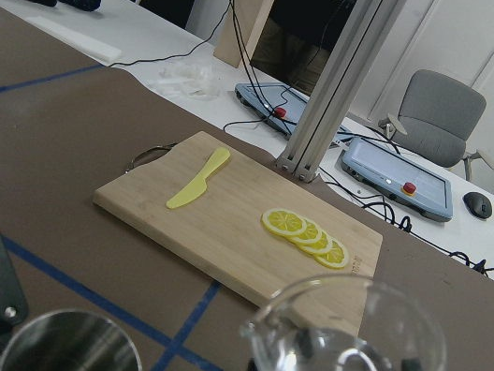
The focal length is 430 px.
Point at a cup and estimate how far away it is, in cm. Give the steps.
Position in the image: (65, 344)
Edge pixels: (9, 340), (131, 340)
Size in pixels = 131 − 9 = 122 px
Physical size ≈ 4.8 cm
Distance = focal length × physical size / size in pixels = 430 × 4.8 / 122 = 16.9 cm
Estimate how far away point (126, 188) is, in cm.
50.3
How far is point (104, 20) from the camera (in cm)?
124.2
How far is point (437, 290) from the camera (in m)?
0.63
